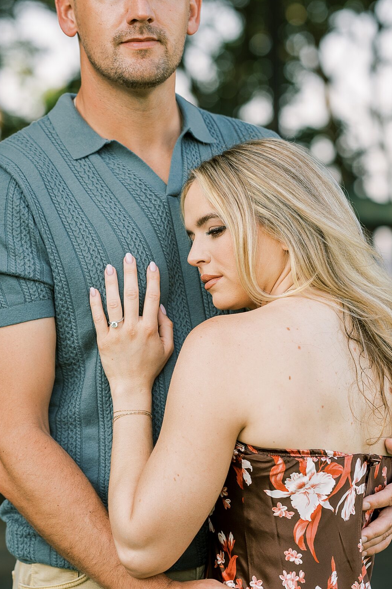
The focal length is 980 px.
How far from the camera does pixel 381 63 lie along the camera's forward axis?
826 inches

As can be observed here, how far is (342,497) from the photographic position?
2.00 m

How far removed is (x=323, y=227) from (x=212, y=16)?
17806 mm

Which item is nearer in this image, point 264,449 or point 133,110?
point 264,449

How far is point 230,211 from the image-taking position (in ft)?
7.08

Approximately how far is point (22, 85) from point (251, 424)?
1909 cm

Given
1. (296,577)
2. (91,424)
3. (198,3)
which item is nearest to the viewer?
(296,577)

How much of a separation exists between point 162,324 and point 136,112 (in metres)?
0.59

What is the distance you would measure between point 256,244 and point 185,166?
22.4 inches

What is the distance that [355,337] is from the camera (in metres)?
2.09

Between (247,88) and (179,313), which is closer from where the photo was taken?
(179,313)

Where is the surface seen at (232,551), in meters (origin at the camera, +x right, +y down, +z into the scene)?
(0.08, 0.54, 2.06)

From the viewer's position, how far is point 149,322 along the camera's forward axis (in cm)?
231

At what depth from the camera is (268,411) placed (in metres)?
1.93

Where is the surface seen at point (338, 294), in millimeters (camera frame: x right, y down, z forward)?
(310, -1, 2140)

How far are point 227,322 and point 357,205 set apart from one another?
11.6m

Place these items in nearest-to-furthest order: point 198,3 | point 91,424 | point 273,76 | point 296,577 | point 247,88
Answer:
point 296,577, point 91,424, point 198,3, point 273,76, point 247,88

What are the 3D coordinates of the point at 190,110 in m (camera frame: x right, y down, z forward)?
(-0.02, -0.52, 2.80)

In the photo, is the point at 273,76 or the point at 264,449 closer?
the point at 264,449

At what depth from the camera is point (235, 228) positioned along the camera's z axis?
215cm

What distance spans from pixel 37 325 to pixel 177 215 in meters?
0.49

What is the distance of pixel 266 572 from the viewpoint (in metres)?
1.97

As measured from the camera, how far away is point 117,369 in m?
2.27
